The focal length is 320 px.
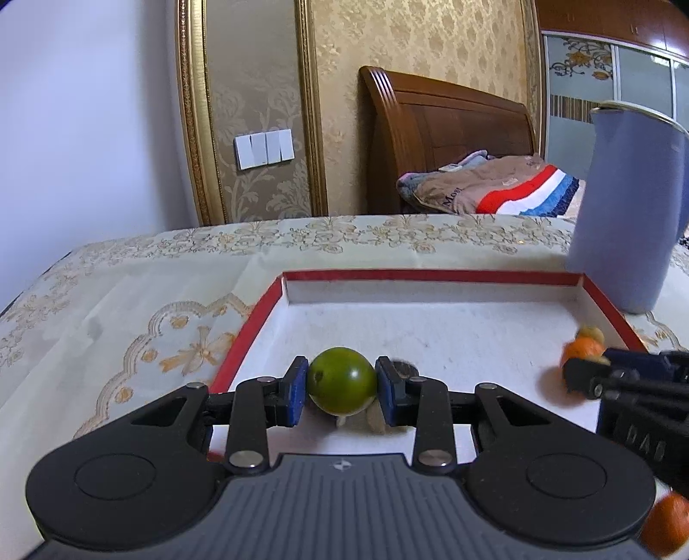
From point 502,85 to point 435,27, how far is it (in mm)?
905

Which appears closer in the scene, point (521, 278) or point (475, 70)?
point (521, 278)

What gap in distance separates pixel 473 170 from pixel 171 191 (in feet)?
3.716

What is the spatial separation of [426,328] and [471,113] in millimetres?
1561

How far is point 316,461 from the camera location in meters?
0.060

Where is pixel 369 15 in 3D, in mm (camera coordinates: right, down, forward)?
(105, -1031, 901)

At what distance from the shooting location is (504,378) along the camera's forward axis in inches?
8.59

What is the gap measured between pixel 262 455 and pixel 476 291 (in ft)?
0.920

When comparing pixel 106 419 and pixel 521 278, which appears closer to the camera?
pixel 106 419

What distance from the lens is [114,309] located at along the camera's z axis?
1.079ft

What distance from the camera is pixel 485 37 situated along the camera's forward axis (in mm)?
1424

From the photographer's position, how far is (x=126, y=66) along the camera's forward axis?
0.541 meters

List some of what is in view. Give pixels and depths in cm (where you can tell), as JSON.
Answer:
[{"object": "tall blue kettle", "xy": [624, 207]}, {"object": "patterned tablecloth", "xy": [129, 302], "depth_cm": 34.2}, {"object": "red-rimmed white tray", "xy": [430, 276], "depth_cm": 29.9}, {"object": "green lime", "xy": [342, 379], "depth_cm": 13.6}]

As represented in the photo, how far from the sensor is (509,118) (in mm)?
1710

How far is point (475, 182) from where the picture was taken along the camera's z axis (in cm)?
101.4

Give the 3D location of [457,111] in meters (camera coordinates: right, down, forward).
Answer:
(0.553, -0.834, 1.308)

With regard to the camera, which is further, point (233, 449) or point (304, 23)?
point (304, 23)

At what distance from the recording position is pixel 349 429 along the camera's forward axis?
19.4cm
